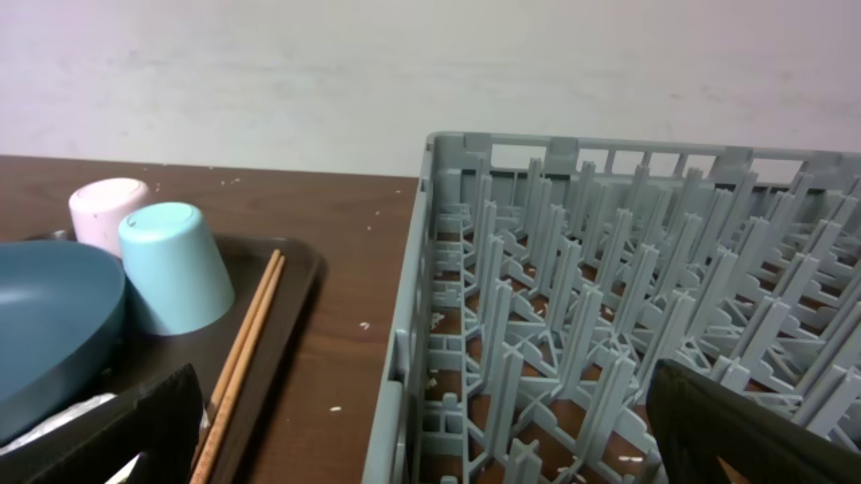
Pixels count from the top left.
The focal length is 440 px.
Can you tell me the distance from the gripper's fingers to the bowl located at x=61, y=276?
Around 15.0 inches, I'd say.
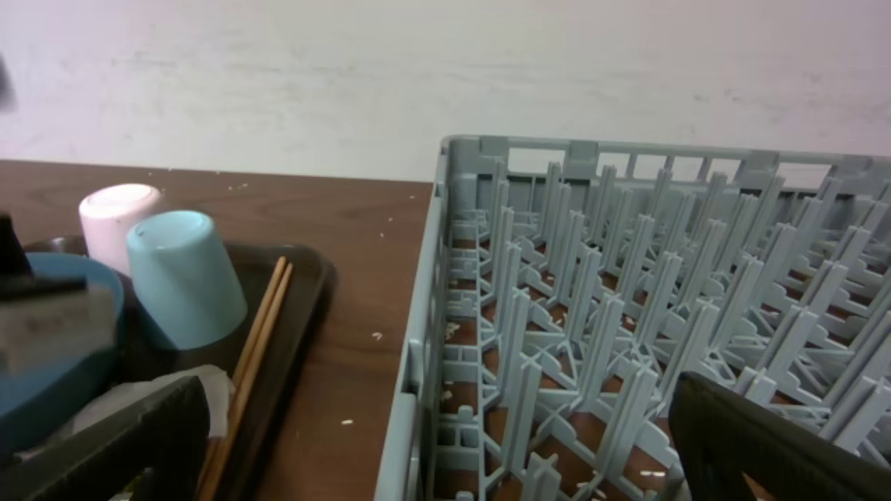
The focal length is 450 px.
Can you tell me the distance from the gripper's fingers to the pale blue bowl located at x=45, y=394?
Around 9.9 inches, I'd say.
